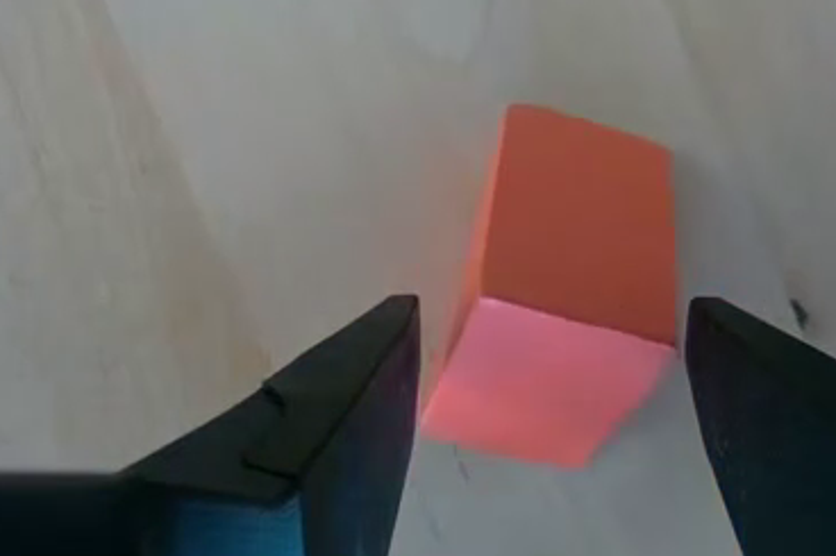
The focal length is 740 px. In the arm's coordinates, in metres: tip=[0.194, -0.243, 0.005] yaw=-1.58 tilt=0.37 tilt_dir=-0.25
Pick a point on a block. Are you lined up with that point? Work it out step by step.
Block: pixel (555, 357)
Where the gripper would land: (566, 334)
Error right in the image ≈ -0.002 m
Error up in the image ≈ -0.003 m
Image right, in the arm's axes = (cos(yaw), sin(yaw)) = (cos(-1.58), sin(-1.58)) = (-0.009, -1.000)
Image up, in the arm's axes = (-sin(yaw), cos(yaw)) = (1.000, -0.009)
Move = error right × image right + error up × image up = -0.002 × (-0.009, -1.000) + (-0.003) × (1.000, -0.009) = (-0.003, 0.002) m
Target = tip + move = (0.194, -0.243) + (-0.003, 0.002) = (0.191, -0.241) m
Length of the move = √((-0.003)² + 0.002²) = 0.004 m
Lined up (within 0.02 m)? 0.004 < 0.02, so yes
